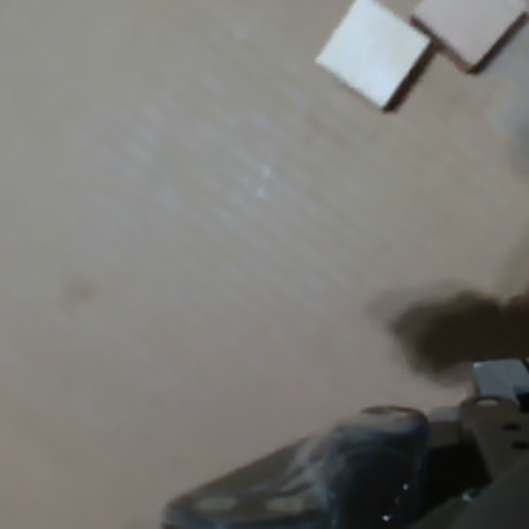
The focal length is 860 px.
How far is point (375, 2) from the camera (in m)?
0.307
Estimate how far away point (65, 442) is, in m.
0.345
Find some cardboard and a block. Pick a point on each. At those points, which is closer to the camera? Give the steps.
Cardboard: at (132, 246), depth ≈ 34.1 cm
Block: at (373, 52), depth ≈ 30.8 cm
Compare the depths: 30.8 < 34.1
Closer: block
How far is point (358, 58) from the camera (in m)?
0.308
